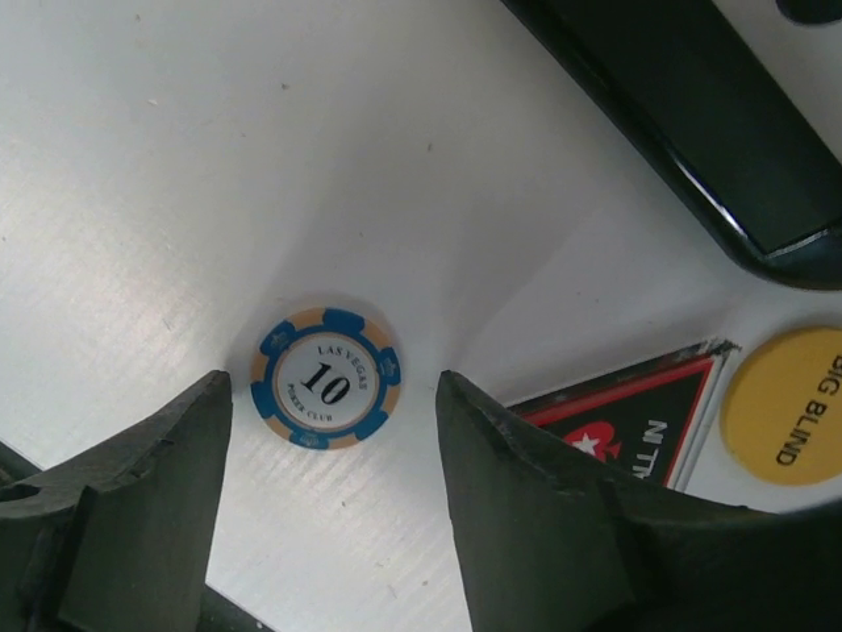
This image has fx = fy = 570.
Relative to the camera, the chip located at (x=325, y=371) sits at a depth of 15.3 centimeters.
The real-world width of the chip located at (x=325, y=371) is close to 4.0 centimeters.
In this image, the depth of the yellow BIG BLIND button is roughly 15.7 centimeters.
